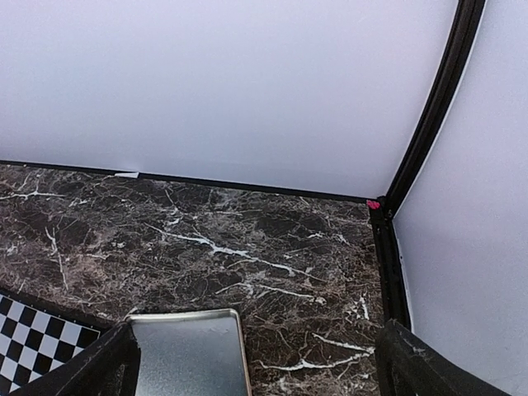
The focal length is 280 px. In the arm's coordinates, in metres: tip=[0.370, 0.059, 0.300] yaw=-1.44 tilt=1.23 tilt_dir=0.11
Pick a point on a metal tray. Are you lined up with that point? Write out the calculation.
Metal tray: at (193, 356)
Going straight down, the gripper lands: below the picture
Error right in the picture ≈ -0.071 m
Error up in the picture ≈ 0.058 m
Picture right, in the arm's axes = (cos(yaw), sin(yaw)) = (cos(-1.44), sin(-1.44)) = (0.130, -0.991)
Picture up, in the arm's axes = (-sin(yaw), cos(yaw)) = (0.991, 0.130)
Move = error right × picture right + error up × picture up = -0.071 × (0.130, -0.991) + 0.058 × (0.991, 0.130) = (0.048, 0.078) m
Target = tip + move = (0.370, 0.059) + (0.048, 0.078) = (0.418, 0.137) m
Distance to move = √(0.048² + 0.078²) = 0.092 m
Lined up (within 0.02 m)? 0.092 ≥ 0.02, so no
